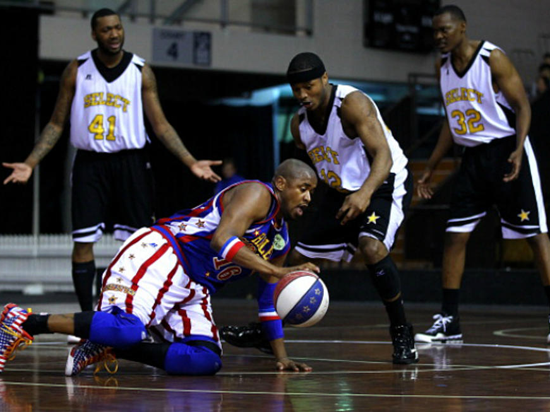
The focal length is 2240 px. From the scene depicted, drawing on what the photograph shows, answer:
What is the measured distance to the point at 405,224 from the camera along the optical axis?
105ft

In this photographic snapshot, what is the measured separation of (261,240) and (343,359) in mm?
1749

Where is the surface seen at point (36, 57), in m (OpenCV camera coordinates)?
(-3.75, -2.34, 35.34)

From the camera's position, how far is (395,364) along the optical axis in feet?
41.1

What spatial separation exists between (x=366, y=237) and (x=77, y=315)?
7.58 ft

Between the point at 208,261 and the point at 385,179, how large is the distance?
4.20ft

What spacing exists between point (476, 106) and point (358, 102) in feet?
11.3

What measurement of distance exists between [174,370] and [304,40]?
2936cm

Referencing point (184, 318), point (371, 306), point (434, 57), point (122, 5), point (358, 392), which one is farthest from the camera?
point (434, 57)

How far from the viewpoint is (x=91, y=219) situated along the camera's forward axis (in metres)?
15.7

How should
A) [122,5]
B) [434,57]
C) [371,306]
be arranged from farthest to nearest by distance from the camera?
[434,57]
[122,5]
[371,306]

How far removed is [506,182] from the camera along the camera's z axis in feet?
51.9

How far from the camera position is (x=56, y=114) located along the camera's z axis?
53.1 ft

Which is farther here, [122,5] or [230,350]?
[122,5]

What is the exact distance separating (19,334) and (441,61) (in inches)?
247

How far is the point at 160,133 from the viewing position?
637 inches

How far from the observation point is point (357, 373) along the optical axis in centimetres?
1168

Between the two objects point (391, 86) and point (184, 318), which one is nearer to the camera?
point (184, 318)

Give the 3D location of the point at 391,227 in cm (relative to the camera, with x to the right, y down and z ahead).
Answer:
(68, 13, 1316)

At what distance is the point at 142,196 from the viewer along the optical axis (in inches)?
629

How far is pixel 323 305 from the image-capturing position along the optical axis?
37.5 ft

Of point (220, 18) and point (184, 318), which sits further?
point (220, 18)

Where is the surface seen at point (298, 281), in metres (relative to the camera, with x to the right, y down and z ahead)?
(0.12, 0.38, 11.41)
